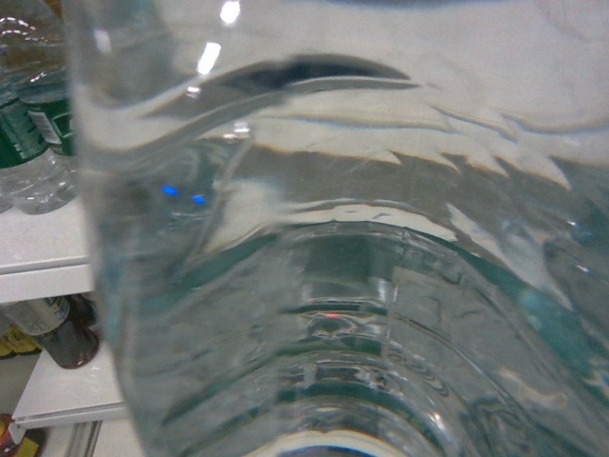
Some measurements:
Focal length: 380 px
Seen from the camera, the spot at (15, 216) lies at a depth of 41 centimeters.
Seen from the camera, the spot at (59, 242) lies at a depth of 38 centimeters.
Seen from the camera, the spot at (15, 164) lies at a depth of 37 centimeters.
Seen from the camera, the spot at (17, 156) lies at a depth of 36 centimeters.
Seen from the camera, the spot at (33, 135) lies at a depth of 37 centimeters.
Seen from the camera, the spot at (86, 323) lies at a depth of 60 centimeters.
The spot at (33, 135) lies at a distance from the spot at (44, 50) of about 9 centimeters.
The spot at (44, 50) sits 32 centimeters from the camera.
